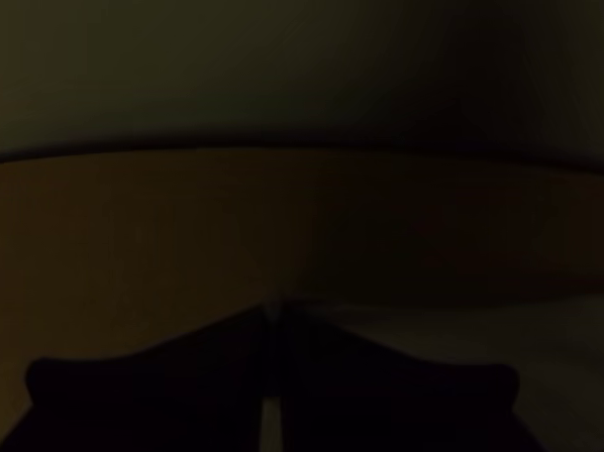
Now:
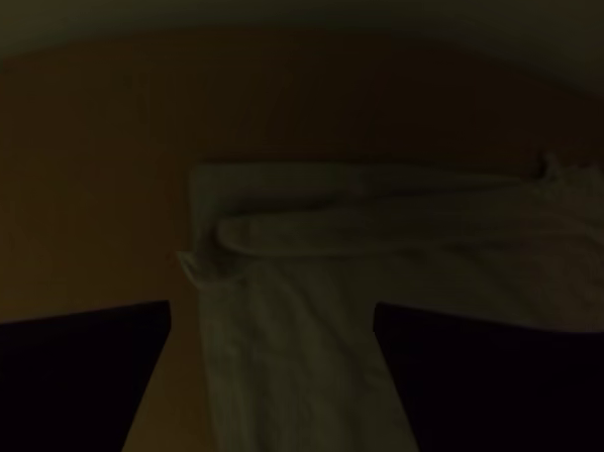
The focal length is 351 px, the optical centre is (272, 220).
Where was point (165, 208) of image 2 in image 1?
out of view
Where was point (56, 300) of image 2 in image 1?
out of view
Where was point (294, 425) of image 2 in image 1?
out of view
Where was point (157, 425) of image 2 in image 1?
out of view
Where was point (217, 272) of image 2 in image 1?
out of view
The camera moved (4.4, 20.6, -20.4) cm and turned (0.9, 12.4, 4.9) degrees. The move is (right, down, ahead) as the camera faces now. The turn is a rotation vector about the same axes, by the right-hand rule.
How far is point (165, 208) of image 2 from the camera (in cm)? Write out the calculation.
Match in image 1: out of view, so can't triangulate
Depth ~ 27.9 cm
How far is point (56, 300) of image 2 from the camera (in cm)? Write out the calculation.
Match in image 1: out of view, so can't triangulate
Depth ~ 23.5 cm
